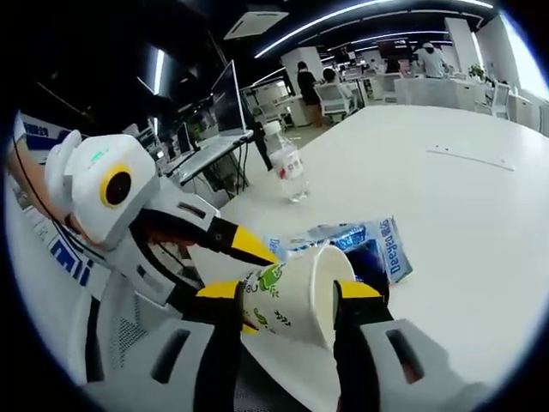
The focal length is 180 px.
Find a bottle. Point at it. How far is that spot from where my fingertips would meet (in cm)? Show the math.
Where the fingertips would meet: at (297, 274), depth ≈ 12.8 cm
Bottle: at (283, 152), depth ≈ 33.4 cm
Forward = object depth − fingertip depth = 33.4 − 12.8 = 20.6 cm
Right of the fingertips ≈ -0.9 cm
Down from the fingertips ≈ -14.7 cm
Straight-line distance = √(forward² + right² + down²) = √(20.6² + (-0.9)² + (-14.7)²) = 25.3 cm
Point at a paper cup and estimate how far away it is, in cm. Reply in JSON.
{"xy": [288, 300], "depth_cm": 8.8}
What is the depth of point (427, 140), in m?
0.392
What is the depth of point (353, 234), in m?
0.240
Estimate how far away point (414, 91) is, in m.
0.719
